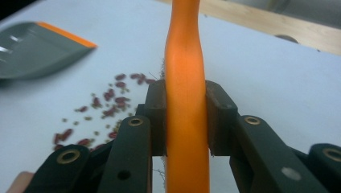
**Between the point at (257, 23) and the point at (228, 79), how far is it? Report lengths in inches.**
6.7 in

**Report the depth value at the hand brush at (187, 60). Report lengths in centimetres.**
8.4 cm

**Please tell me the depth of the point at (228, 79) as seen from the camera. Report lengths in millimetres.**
262 mm

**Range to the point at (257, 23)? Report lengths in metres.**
0.346 m

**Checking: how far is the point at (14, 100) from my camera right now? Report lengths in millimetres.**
273 mm

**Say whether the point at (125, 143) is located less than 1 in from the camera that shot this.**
no

